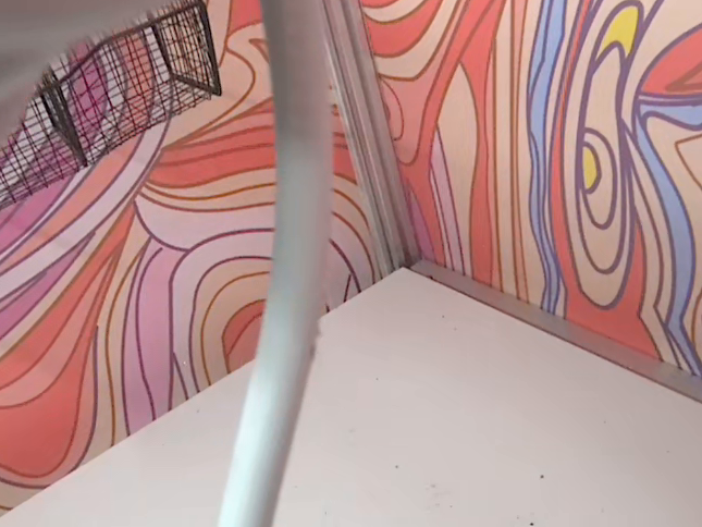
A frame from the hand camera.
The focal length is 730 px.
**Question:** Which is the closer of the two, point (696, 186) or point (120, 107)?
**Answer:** point (696, 186)

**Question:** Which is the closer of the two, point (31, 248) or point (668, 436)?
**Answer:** point (668, 436)

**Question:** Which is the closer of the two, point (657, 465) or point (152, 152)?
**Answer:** point (657, 465)

